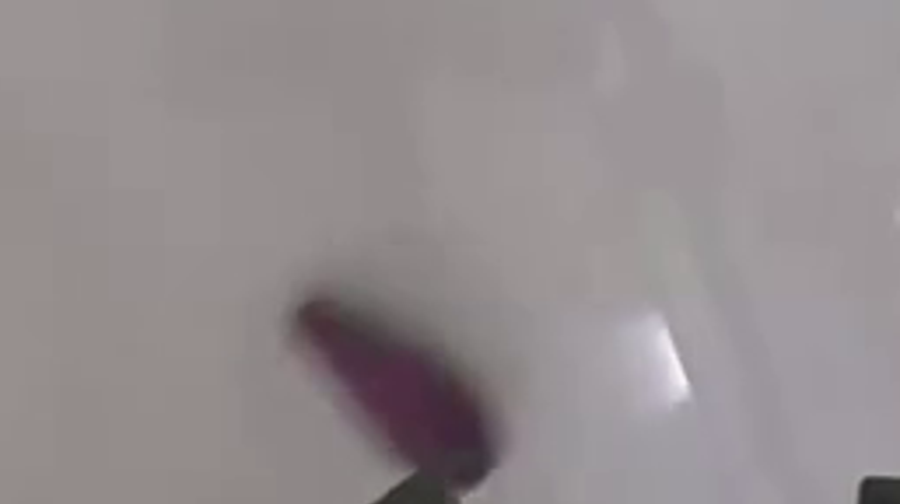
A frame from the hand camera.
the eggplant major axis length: 57 millimetres.
